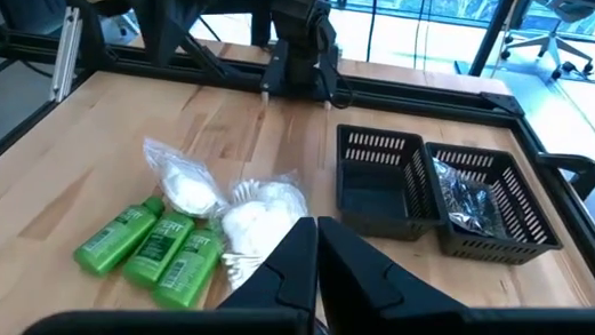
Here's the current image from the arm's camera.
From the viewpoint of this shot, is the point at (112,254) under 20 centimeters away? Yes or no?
no

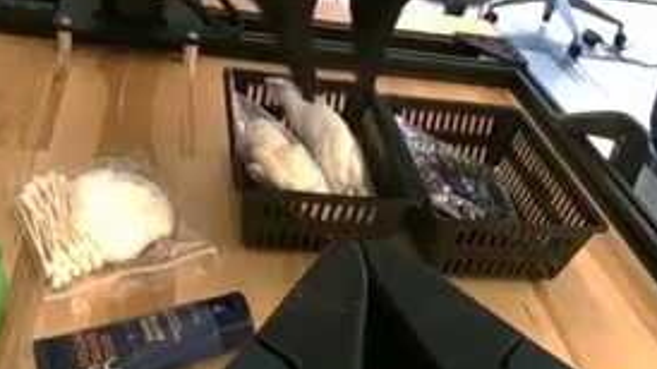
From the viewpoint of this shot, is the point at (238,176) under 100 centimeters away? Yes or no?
yes

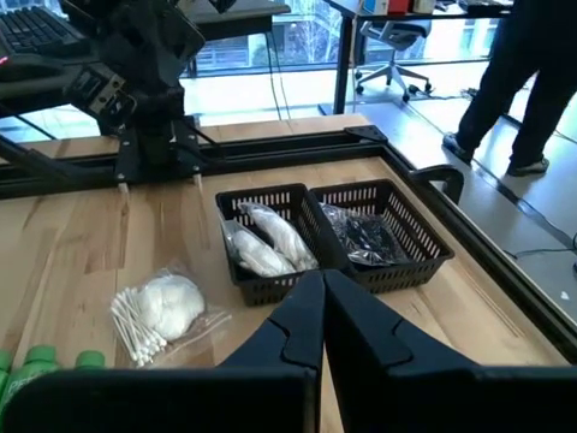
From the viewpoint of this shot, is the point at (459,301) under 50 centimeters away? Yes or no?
yes

